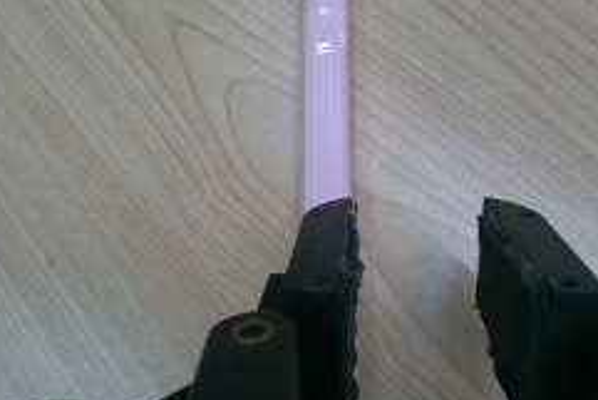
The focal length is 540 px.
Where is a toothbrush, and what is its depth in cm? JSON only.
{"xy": [326, 68], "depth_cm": 14.3}
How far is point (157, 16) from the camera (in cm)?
15.7
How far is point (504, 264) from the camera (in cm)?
8.6
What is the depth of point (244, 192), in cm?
13.8
